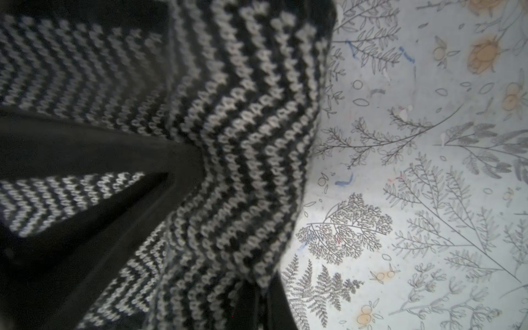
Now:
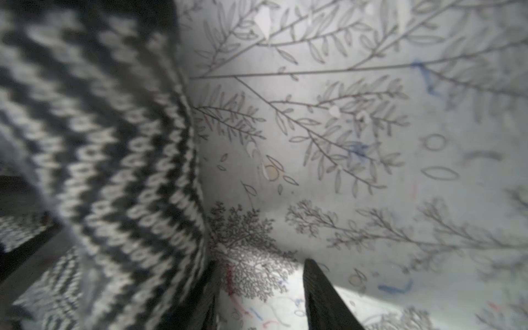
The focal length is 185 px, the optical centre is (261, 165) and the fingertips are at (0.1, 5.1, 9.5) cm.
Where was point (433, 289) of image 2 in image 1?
[363, 176]
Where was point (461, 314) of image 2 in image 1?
[376, 190]
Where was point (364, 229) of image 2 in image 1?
[326, 142]
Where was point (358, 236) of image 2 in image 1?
[322, 148]
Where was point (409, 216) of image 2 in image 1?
[349, 130]
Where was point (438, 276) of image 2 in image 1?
[364, 167]
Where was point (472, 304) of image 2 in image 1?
[381, 181]
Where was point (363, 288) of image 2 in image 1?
[326, 187]
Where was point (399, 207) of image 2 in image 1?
[343, 125]
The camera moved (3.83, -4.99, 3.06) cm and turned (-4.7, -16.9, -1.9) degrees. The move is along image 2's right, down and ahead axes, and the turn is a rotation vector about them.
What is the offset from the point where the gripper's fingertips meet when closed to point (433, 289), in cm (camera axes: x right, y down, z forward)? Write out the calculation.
Match in image 1: (363, 176)
Lens distortion: small
Without the rotation = (363, 176) rotated by (4.7, 16.9, 1.9) degrees = (450, 167)
Parallax in y = 167 − 289 = -122 px
Pixels from centre = 167 − 165 = 2 px
Depth = (focal length × move down − pixels from centre × move ahead) ÷ parallax = (185 × (-4.99) − 2 × 3.06) ÷ (-122) = (-923.15 − 6.12) ÷ (-122) = -929.27 ÷ (-122) = 7.6 cm
Right of the camera ≈ 7.1 cm
Down from the camera ≈ 4.8 cm
Offset = (right, down, depth) − fingertips = (7.1, 4.8, 7.6) − (0.1, 5.1, 9.5) = (7.0, -0.3, -1.9) cm
Is that point where the fingertips would close? no
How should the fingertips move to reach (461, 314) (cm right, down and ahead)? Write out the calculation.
Match in image 1: (376, 190)
Lens distortion: small
Without the rotation = (376, 190) rotated by (4.7, 16.9, 1.9) degrees = (469, 185)
Parallax in y = 185 − 314 = -129 px
Pixels from centre = 185 − 165 = 20 px
Depth = (focal length × move down − pixels from centre × move ahead) ÷ parallax = (185 × (-4.99) − 20 × 3.06) ÷ (-129) = (-923.15 − 61.2) ÷ (-129) = -984.35 ÷ (-129) = 7.6 cm
Right of the camera ≈ 8.3 cm
Down from the camera ≈ 5.8 cm
Offset = (right, down, depth) − fingertips = (8.3, 5.8, 7.6) − (0.1, 5.1, 9.5) = (8.2, 0.7, -1.9) cm
Is that point where the fingertips would close? no
